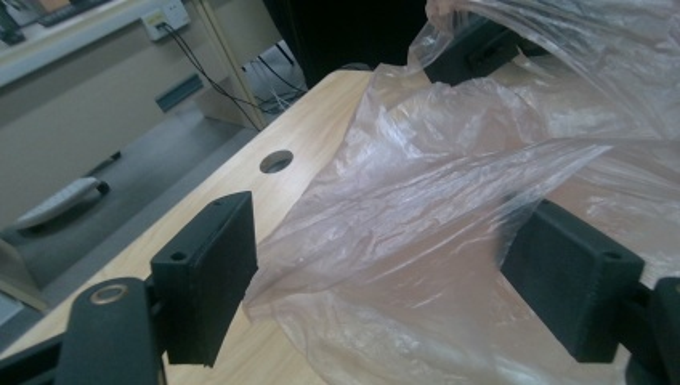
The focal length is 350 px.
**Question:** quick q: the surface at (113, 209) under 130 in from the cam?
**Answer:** Yes.

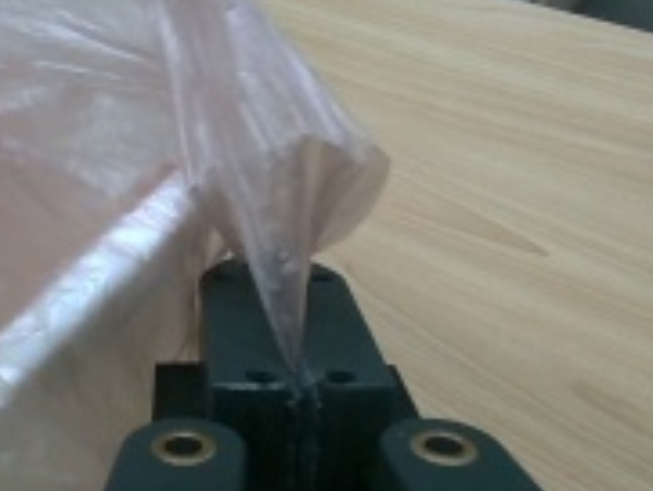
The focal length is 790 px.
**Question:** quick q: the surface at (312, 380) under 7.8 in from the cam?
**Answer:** Yes.

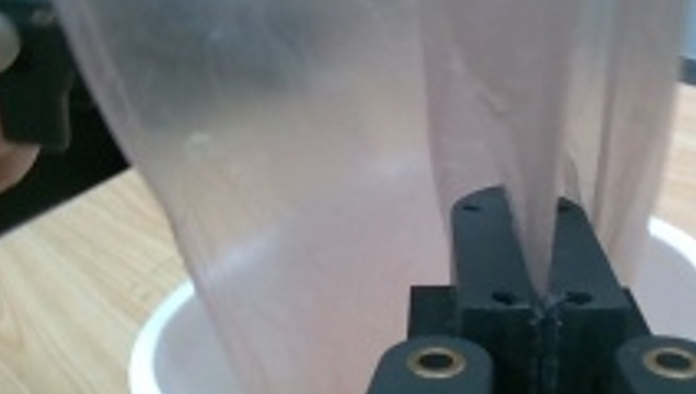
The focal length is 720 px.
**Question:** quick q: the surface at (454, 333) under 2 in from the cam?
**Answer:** No.

